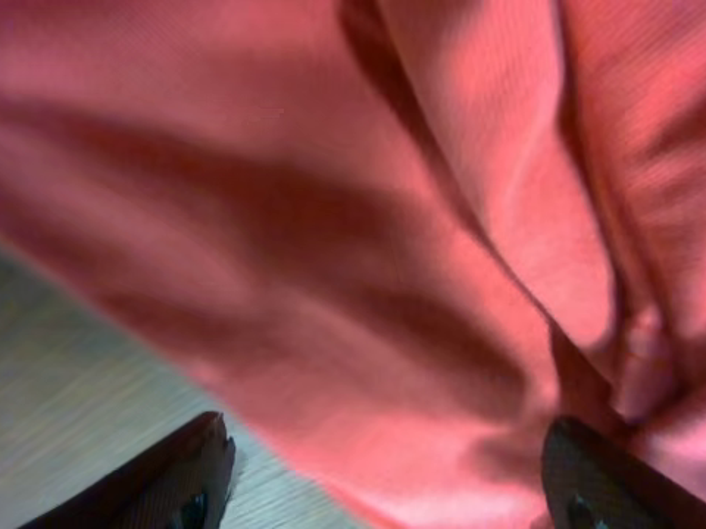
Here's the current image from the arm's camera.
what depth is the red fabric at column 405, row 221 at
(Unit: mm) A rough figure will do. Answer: 96 millimeters.
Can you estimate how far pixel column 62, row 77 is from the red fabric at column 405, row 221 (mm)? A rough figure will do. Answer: 66 millimeters.
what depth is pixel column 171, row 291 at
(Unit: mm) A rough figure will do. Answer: 106 millimeters.
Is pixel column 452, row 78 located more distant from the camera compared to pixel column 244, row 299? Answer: No.
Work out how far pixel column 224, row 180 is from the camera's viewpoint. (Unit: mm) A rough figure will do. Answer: 95 millimeters.
